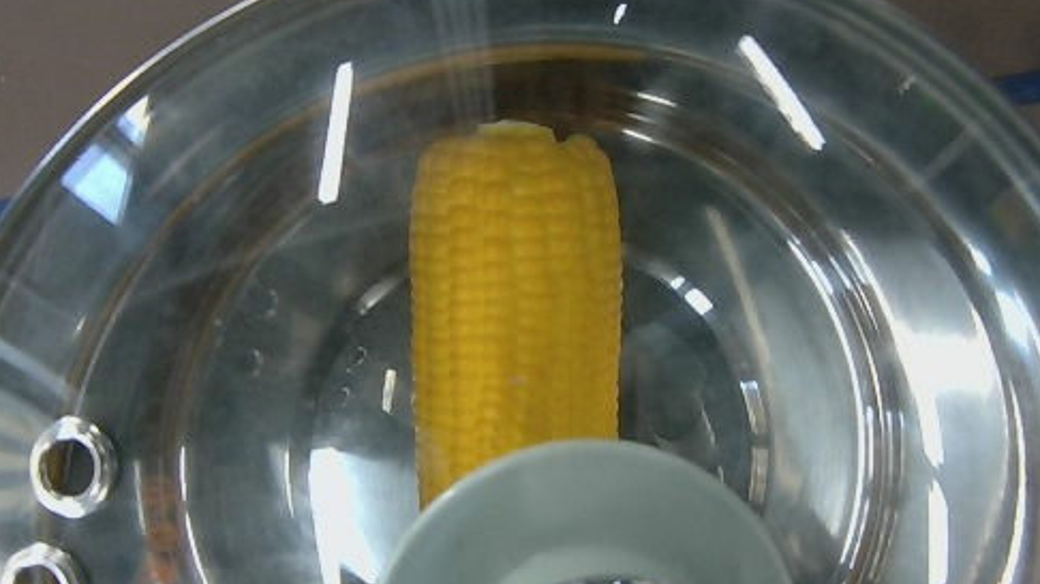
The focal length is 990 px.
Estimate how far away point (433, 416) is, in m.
0.234
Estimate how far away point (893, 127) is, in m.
0.202
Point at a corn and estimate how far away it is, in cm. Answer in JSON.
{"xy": [514, 208], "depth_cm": 21.9}
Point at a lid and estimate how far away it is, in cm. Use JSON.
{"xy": [889, 328], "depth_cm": 23.9}
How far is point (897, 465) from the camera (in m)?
0.250
